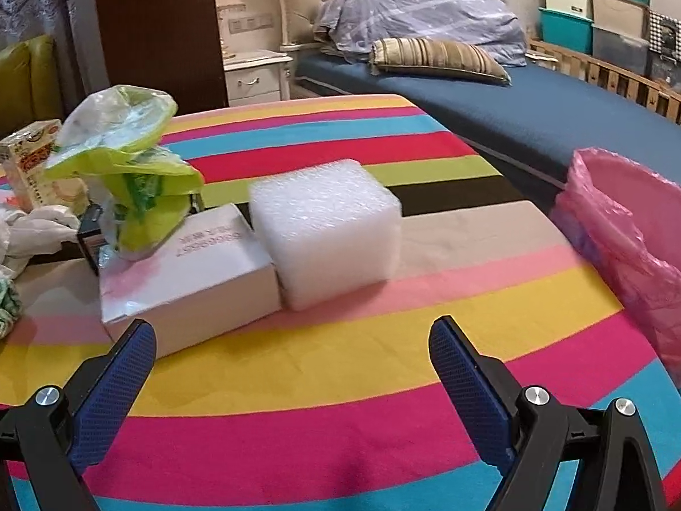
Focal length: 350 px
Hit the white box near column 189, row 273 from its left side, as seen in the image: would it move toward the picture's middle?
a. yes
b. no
a
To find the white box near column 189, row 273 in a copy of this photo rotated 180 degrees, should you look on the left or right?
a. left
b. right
b
